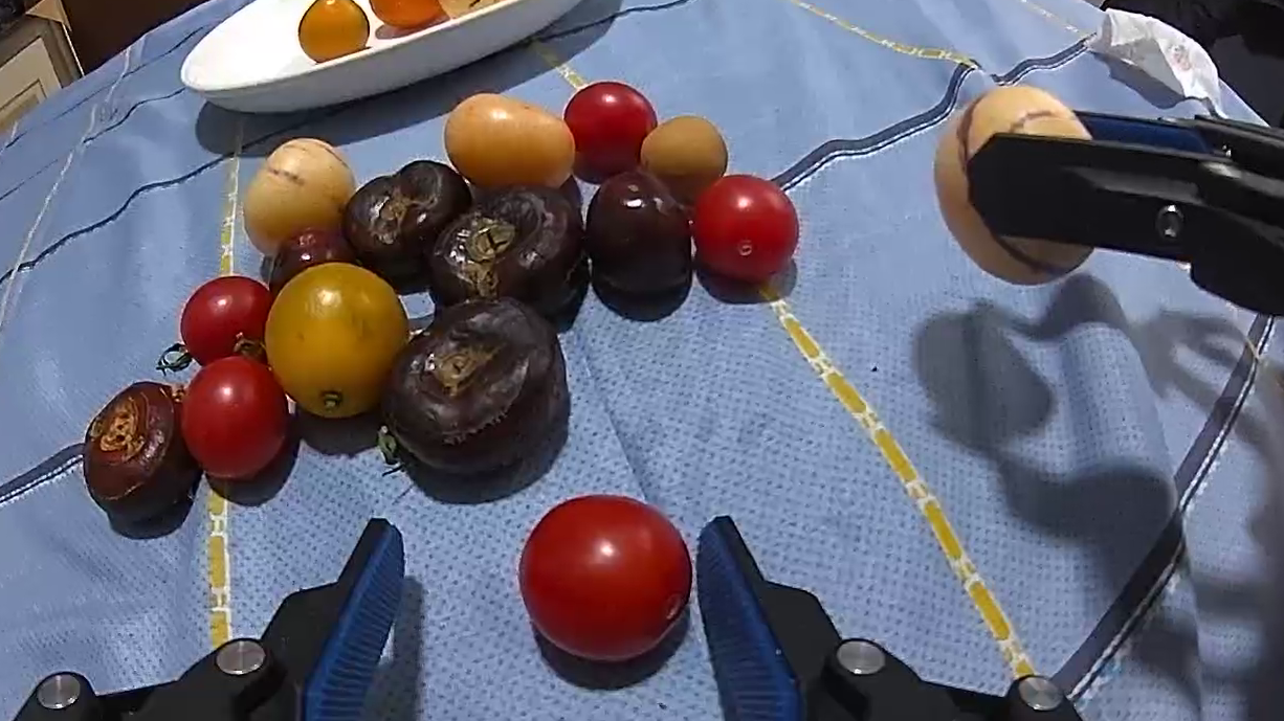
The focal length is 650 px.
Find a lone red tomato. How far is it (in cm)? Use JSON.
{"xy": [606, 578], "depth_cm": 9.9}
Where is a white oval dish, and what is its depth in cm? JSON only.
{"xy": [243, 68], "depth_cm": 32.1}
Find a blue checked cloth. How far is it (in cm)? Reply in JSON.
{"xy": [819, 31], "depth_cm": 26.0}
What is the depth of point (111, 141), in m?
0.348
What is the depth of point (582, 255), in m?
0.169
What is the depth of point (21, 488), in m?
0.169
